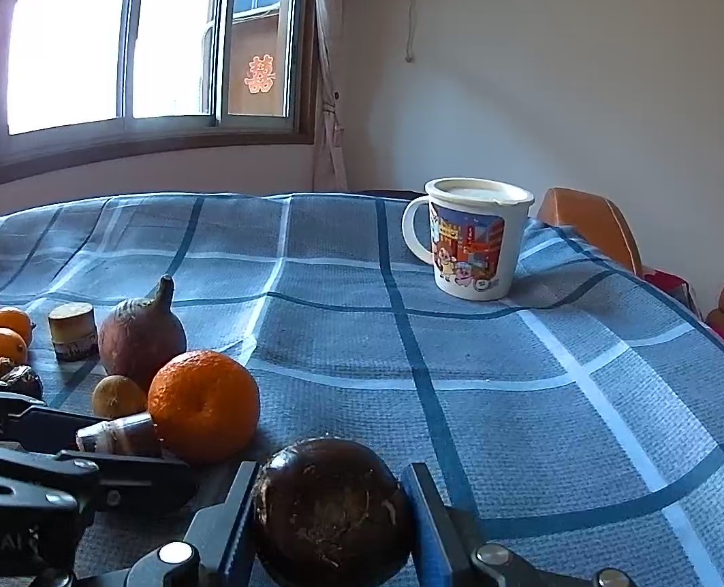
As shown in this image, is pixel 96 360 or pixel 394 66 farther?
pixel 394 66

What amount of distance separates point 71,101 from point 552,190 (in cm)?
173.5

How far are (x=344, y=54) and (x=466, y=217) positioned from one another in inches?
95.04

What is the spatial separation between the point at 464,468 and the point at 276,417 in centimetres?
8.9

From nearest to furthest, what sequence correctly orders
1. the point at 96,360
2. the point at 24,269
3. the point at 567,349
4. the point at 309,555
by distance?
1. the point at 309,555
2. the point at 96,360
3. the point at 567,349
4. the point at 24,269

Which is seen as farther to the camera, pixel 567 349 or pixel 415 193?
pixel 415 193

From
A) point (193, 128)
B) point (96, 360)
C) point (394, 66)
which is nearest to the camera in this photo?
point (96, 360)

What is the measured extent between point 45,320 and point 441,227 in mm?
336

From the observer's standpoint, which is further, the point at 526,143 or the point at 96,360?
the point at 526,143

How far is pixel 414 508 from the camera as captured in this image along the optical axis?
0.093m

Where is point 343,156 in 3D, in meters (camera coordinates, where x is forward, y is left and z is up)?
(2.620, 0.107, 0.894)

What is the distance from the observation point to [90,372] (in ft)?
0.680

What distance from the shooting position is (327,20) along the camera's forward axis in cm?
200.3

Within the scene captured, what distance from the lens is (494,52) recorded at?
79.81 inches

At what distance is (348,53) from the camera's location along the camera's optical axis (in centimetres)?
238.7

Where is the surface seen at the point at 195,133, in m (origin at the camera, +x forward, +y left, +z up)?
(1.600, 0.687, 0.711)

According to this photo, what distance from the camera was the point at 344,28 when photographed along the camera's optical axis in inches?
91.99

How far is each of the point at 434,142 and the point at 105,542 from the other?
251.9 cm

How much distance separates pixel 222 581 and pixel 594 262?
381mm

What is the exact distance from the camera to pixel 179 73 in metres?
1.538

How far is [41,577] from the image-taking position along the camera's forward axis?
1.92 inches

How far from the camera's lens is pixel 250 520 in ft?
0.280

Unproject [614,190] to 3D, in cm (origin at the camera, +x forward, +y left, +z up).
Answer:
(196.3, -138.7, 62.5)
